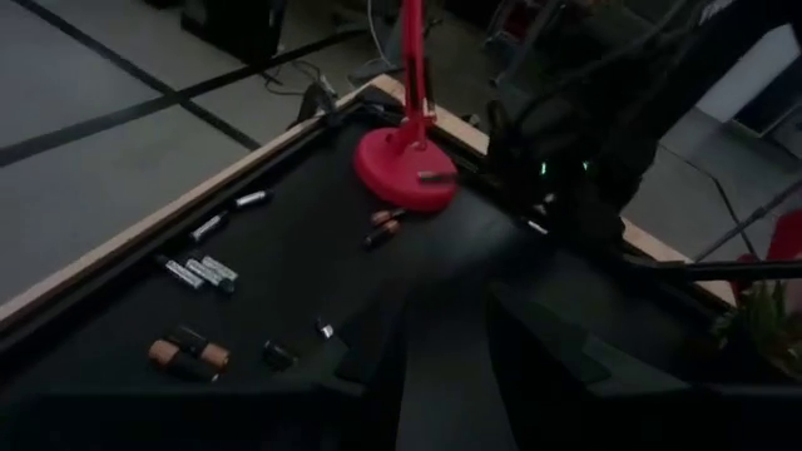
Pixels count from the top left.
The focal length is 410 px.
If the image were rotated by two quarter turns, would the silver battery at [207, 261] sit on the left or right?
Answer: right
Which direction, right or left, do you sweep the dark copper-ended battery at [193, 343] to get it closer to the gripper, as the camera sees it?
Answer: right
